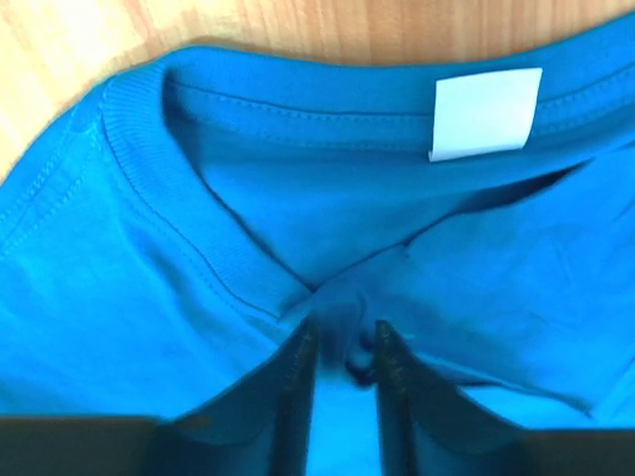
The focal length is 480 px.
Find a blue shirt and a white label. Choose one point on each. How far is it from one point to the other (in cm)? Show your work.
Blue shirt: at (223, 194), depth ~ 12.7 cm
White label: at (485, 110), depth ~ 11.9 cm
Offset in the image plane ~ 7.0 cm
Depth offset = 12.7 - 11.9 = 0.8 cm
Total distance = sqrt(offset in the image plane**2 + depth offset**2) = sqrt(7.0**2 + 0.8**2) = 7.0 cm
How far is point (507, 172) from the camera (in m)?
0.130
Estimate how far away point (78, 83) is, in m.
0.109
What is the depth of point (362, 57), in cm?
11.4
